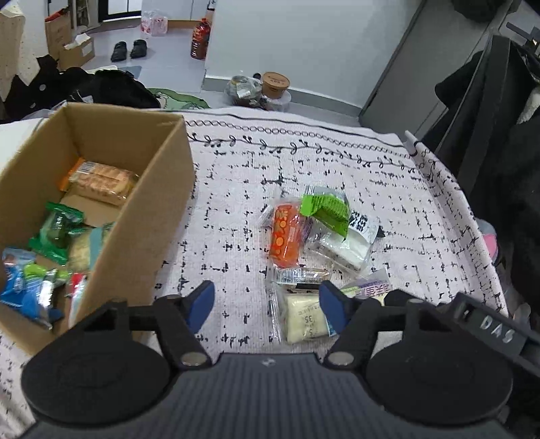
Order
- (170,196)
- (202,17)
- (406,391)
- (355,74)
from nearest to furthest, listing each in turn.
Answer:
(406,391) < (170,196) < (355,74) < (202,17)

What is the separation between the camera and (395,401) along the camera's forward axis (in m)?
0.040

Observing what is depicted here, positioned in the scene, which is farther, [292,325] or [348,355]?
[292,325]

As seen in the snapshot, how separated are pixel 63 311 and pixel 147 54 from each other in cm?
178.3

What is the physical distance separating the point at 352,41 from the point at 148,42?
1.489 m

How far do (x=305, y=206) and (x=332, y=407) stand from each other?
0.185 m

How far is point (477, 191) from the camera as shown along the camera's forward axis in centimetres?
28.1

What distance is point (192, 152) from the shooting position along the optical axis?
0.291m

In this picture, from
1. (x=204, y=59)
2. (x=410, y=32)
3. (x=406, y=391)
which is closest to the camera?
(x=406, y=391)

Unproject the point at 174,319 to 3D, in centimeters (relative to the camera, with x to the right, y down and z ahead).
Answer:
(-3.3, 3.3, 7.9)

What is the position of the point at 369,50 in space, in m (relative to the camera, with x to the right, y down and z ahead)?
(0.521, -0.896, 0.973)

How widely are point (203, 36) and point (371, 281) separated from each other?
159.6 centimetres

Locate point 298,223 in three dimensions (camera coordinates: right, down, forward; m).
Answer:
(0.027, -0.002, 0.222)

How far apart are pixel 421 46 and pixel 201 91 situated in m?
1.122

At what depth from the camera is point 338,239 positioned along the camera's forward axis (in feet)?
0.769

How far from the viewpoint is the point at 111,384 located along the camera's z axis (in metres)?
0.043

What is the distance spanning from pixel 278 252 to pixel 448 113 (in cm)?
53.9

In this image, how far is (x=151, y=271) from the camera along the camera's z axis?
0.172 m

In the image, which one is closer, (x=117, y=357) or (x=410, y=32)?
(x=117, y=357)

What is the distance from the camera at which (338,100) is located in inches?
49.34

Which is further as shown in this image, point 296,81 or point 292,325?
point 296,81

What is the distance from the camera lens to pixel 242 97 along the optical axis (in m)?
1.010

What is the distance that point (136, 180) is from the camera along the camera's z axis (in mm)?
232
